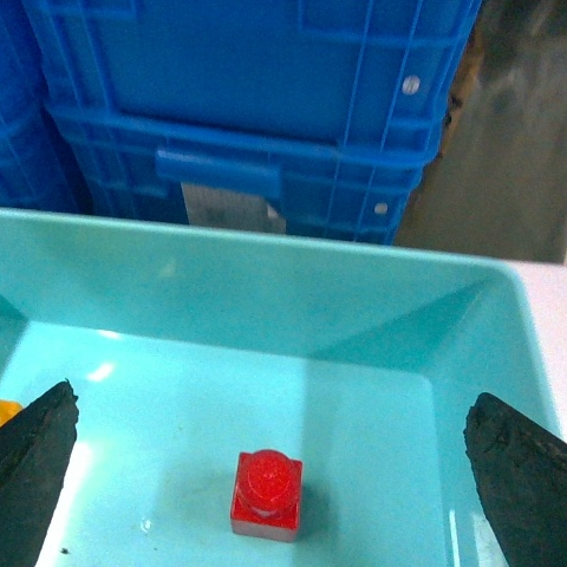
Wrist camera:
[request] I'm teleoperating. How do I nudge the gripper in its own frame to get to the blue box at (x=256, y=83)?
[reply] right: 0.3 inches; up: 1.3 inches; forward: 11.5 inches
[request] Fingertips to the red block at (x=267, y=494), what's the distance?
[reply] 5.0 inches
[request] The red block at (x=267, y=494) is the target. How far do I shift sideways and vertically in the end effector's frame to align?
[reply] right: 0.3 inches; down: 4.4 inches
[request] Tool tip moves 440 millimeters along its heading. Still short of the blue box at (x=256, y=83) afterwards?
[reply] no
